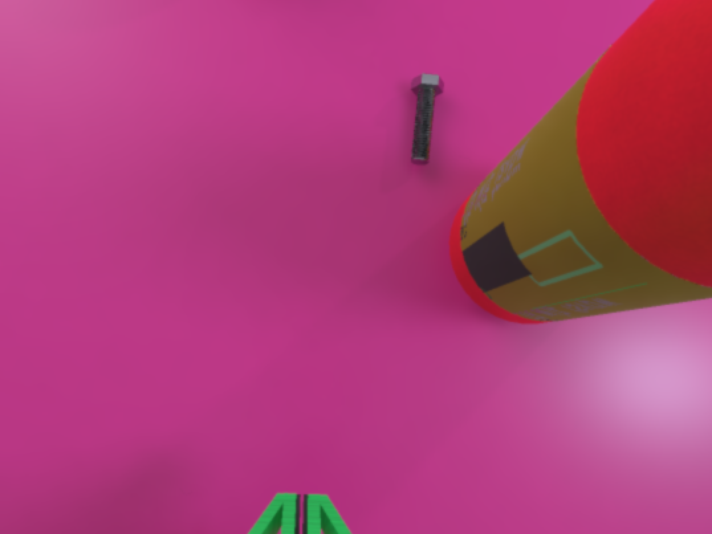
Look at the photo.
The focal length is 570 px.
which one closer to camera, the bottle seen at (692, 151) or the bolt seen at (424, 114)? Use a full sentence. Looking at the bottle seen at (692, 151) and the bolt seen at (424, 114), what sits nearer the lens is the bottle.
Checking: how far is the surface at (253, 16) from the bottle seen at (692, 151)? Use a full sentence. Measured in 3D, the distance from the surface at (253, 16) to the bottle seen at (692, 151) is 0.161 m.
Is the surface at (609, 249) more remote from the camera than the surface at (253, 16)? no
